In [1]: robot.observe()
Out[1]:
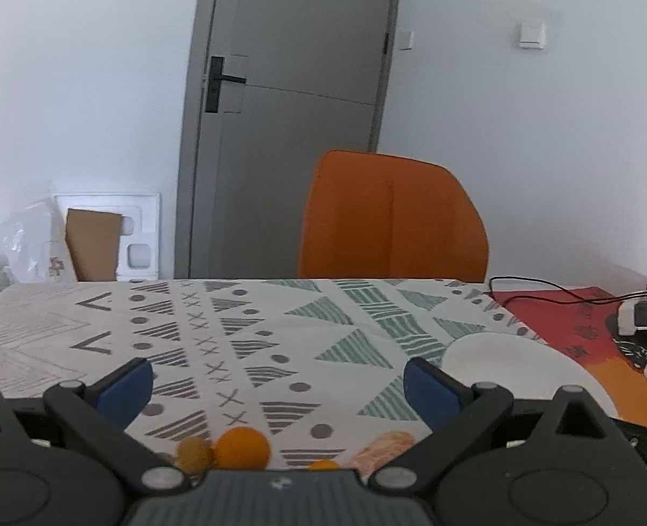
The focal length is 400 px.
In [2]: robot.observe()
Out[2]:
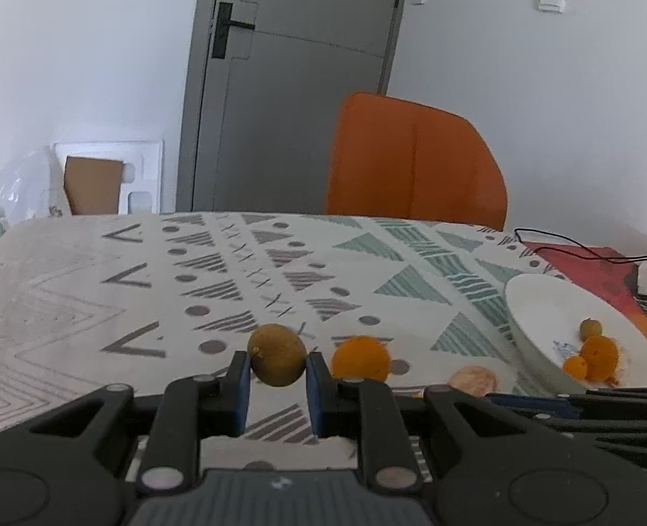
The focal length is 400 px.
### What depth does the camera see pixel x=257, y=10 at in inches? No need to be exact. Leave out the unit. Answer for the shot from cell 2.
52

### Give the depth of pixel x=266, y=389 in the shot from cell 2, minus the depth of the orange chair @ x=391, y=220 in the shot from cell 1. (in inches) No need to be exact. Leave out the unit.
-25

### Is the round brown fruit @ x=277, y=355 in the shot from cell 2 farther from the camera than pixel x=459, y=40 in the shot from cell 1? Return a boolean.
False

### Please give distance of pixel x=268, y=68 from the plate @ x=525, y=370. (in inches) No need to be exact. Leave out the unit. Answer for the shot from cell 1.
59

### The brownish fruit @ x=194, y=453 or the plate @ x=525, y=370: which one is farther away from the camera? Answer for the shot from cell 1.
plate

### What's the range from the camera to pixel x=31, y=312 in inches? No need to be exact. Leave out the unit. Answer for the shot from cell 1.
14

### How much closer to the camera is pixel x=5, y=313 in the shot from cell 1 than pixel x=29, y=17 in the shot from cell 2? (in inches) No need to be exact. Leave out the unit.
25

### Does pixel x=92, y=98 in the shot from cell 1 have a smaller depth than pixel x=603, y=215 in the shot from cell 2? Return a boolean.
False

